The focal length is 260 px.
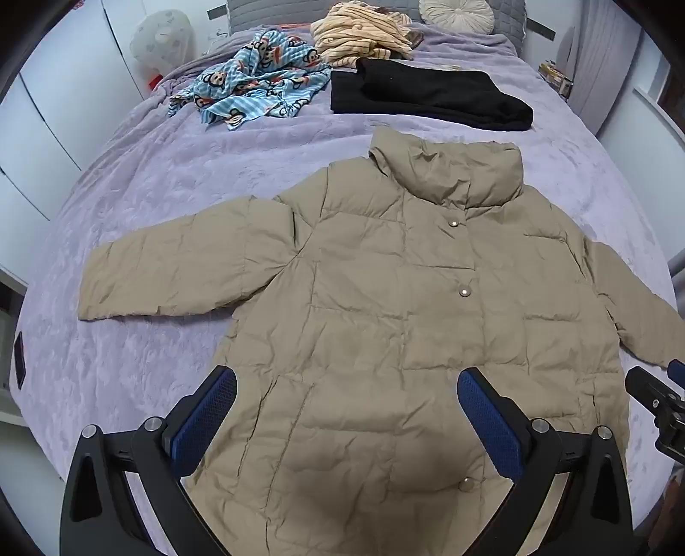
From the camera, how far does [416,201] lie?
33.0 centimetres

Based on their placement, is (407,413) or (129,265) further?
(129,265)

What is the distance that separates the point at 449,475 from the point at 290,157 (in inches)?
19.46

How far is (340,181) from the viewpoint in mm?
328

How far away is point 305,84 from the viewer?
0.50 metres

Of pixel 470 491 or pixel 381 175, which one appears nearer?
pixel 470 491

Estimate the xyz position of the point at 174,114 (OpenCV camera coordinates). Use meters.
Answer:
(-0.541, -0.559, 0.561)

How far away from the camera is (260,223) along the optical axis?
1.029 ft

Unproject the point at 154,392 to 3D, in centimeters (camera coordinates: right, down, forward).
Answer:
(-24.2, 13.0, 25.3)

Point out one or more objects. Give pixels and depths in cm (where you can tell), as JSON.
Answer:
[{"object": "beige quilted puffer jacket", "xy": [377, 308], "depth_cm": 27.3}, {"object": "blue cartoon-print garment", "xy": [253, 86], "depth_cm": 48.6}, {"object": "folded black garment", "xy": [428, 94], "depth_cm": 45.0}, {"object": "lilac bed cover", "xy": [141, 213], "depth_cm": 38.1}, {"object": "cream striped garment", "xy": [364, 34]}, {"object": "round cushion", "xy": [456, 15]}]

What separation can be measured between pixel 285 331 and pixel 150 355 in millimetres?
204

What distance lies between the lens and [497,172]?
0.980ft

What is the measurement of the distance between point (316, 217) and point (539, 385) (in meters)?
0.33

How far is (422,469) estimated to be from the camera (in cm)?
18.5

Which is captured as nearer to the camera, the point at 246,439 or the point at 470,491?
the point at 470,491

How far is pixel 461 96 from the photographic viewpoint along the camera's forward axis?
1.470ft

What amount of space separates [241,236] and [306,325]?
14.5 centimetres

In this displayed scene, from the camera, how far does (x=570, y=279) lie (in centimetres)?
25.6
